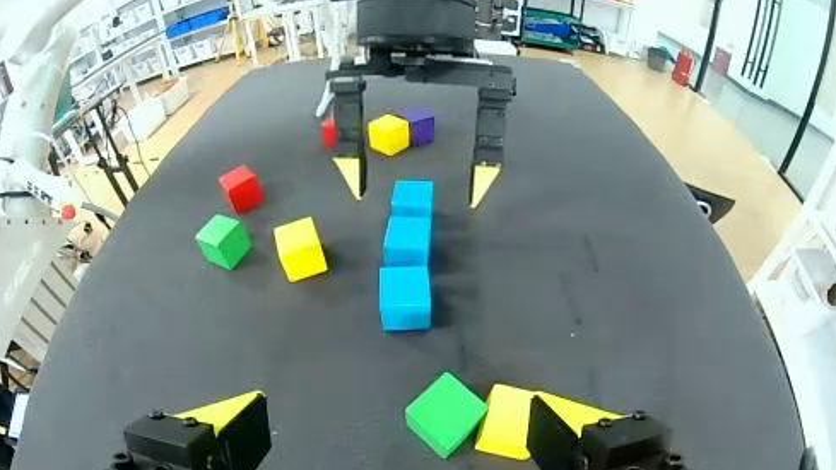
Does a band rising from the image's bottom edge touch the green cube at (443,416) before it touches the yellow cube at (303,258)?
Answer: yes
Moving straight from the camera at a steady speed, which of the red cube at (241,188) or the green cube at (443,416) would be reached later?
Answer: the red cube
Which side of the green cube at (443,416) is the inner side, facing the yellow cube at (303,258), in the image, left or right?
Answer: left
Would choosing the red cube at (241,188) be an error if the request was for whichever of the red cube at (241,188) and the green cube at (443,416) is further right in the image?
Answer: yes
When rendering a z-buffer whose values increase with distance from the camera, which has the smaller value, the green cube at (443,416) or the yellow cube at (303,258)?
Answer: the green cube
